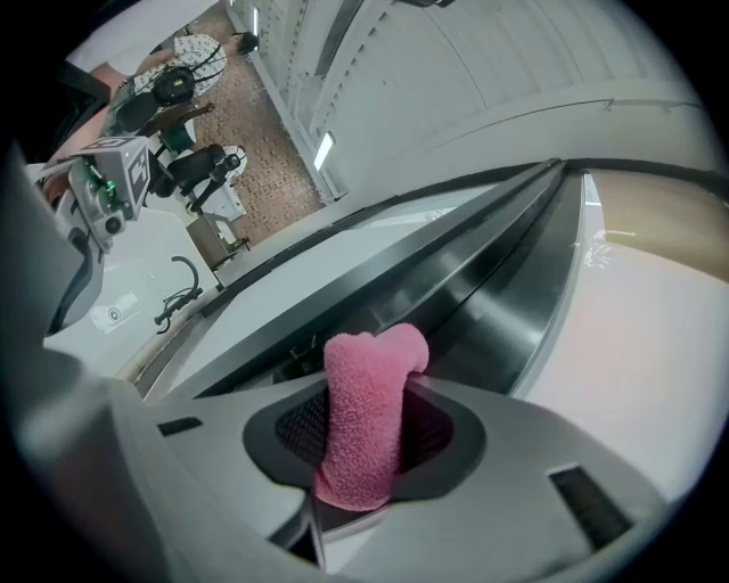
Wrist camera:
Q: Given pixel x=466, y=286 and pixel x=486, y=159, return the one farther from the camera.
A: Pixel x=486, y=159.
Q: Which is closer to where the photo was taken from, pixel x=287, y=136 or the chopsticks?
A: Chopsticks not visible.
